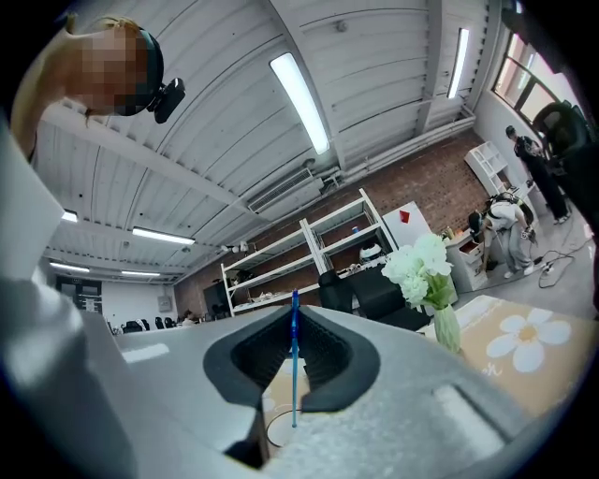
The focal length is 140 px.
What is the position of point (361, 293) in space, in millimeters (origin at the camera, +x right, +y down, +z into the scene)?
(667, 587, 1319)

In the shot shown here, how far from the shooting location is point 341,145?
6.117ft

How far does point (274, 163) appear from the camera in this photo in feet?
6.703

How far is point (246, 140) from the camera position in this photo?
5.055ft

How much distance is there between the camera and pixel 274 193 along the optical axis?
2.332 m

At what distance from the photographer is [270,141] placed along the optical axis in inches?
65.95

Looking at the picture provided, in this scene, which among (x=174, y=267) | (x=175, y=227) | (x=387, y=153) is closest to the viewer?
(x=387, y=153)

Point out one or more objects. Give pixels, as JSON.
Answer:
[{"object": "stick", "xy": [295, 374]}, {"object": "cup", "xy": [280, 426]}]

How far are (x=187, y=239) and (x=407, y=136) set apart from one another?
4.920 metres

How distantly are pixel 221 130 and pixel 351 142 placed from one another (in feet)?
6.526

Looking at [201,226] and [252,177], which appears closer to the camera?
[252,177]

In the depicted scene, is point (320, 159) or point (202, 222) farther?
point (202, 222)

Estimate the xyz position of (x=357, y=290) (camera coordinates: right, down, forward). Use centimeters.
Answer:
(62.4, 56.3, 134.6)

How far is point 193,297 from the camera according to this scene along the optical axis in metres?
4.017

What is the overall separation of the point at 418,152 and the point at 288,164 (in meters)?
2.638

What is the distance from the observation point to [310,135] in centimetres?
138.6

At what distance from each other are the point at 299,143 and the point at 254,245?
1.961 meters

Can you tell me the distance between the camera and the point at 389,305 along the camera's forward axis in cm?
118.3
